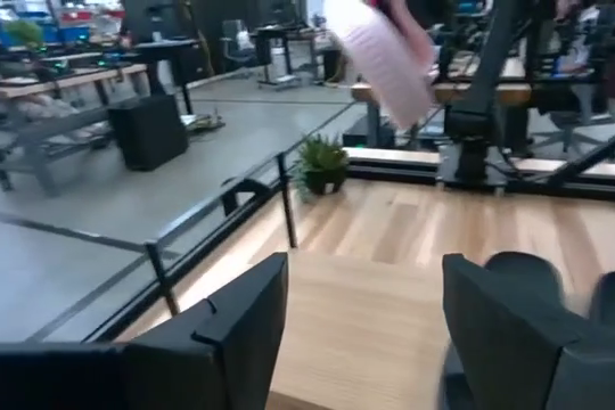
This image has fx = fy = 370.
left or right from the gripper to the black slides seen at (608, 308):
right
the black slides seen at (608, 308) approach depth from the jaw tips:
17.4 centimetres
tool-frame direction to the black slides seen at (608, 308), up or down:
down
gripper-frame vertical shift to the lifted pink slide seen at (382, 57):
6.5 centimetres up
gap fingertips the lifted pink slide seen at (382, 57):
15.4 centimetres
